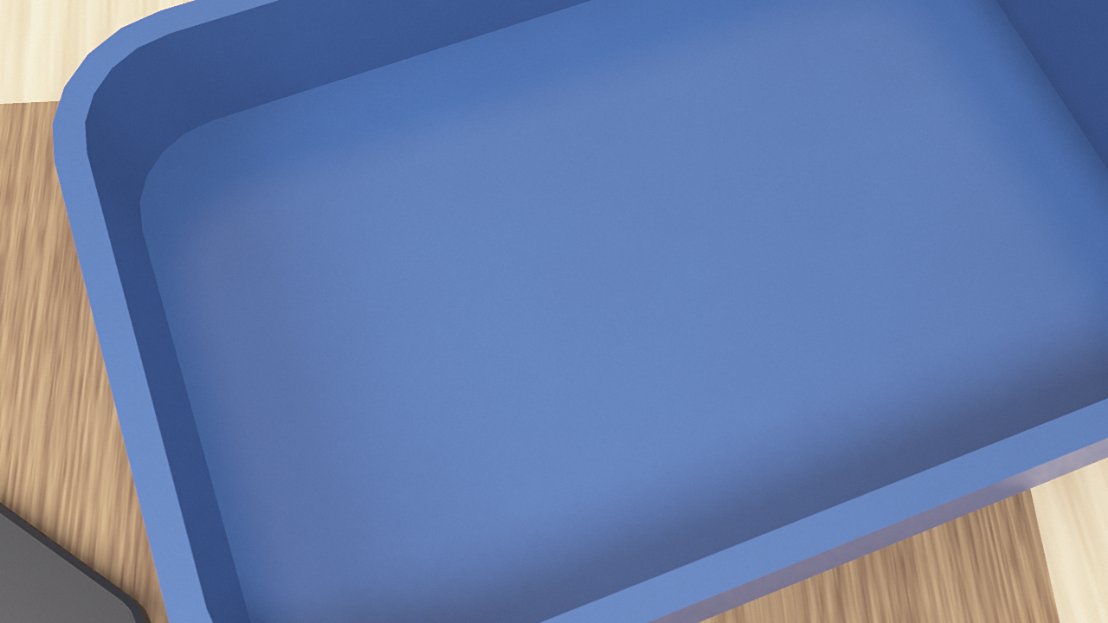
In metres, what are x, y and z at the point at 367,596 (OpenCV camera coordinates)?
(-0.043, 0.066, 0.267)

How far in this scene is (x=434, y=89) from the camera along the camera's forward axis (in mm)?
321

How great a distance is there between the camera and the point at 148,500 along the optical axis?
236mm

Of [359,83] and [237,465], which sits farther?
[359,83]

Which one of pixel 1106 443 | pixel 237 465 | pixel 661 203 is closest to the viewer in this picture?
pixel 1106 443

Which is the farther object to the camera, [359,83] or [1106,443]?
[359,83]

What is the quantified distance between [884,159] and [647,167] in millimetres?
64

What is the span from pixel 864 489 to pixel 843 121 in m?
0.103

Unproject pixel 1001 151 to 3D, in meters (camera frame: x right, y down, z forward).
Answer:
(0.122, -0.043, 0.313)

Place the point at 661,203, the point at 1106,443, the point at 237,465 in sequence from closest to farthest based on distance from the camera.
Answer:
the point at 1106,443 → the point at 237,465 → the point at 661,203

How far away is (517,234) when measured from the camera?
0.996 ft

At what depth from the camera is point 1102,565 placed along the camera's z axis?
0.275 meters

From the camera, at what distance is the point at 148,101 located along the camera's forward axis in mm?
296

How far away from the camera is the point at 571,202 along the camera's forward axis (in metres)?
0.307

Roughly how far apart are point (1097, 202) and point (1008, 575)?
0.105 meters

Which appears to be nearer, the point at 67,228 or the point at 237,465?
the point at 237,465

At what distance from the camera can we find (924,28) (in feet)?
1.080

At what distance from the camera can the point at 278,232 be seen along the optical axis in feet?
0.997

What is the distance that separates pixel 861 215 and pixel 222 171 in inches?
6.75

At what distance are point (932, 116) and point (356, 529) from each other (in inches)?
7.46

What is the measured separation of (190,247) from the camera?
30.2 centimetres

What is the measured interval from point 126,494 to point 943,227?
0.218 m

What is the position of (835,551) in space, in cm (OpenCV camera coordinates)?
(5.9, 5.0, 24.0)
